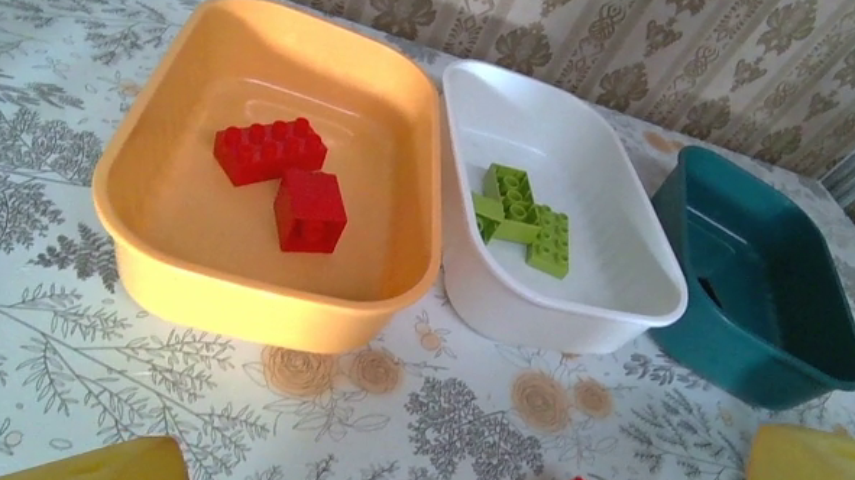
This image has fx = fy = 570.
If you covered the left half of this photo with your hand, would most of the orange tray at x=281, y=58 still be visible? no
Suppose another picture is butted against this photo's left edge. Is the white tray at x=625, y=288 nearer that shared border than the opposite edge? no
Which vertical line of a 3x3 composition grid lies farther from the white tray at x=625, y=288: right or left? left
